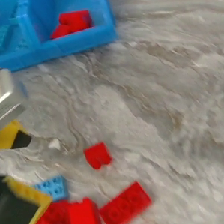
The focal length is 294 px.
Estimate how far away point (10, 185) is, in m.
0.235
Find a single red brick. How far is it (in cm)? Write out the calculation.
Position in the image: (97, 155)
Endpoints: (87, 161), (108, 151)
Size in the image = sqrt((108 - 87)^2 + (161 - 151)^2) = 23 px
Real size: about 3.3 cm
Depth = focal length * real size / size in the image = 294 * 3.3 / 23 = 42.2 cm
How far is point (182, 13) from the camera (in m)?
0.569
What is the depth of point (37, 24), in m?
0.554
